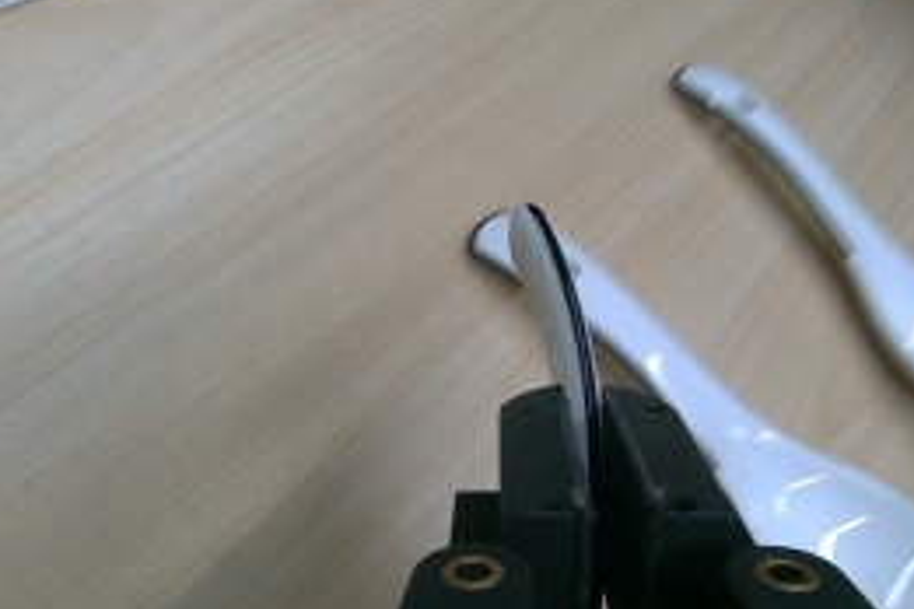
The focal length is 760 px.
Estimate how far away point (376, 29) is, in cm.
17.1
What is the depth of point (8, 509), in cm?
10.8
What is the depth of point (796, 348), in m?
0.195
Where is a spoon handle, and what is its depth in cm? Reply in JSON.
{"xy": [723, 92], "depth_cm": 20.7}
